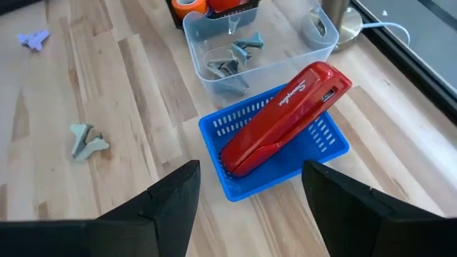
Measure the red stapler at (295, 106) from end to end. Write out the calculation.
Real size ~ 16.3 cm
Edge pixels: (225, 167), (337, 70)
Size in the image = sqrt((337 - 225)**2 + (167 - 70)**2) = 148 px
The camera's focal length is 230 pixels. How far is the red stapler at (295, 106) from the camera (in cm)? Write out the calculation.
Depth = focal length * real size / size in the image = 230 * 16.3 / 148 = 25.3 cm
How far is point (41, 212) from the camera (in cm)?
32.8
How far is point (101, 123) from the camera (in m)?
0.380
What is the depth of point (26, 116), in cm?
40.1
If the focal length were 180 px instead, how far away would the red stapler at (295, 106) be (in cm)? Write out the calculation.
Depth = focal length * real size / size in the image = 180 * 16.3 / 148 = 19.8 cm
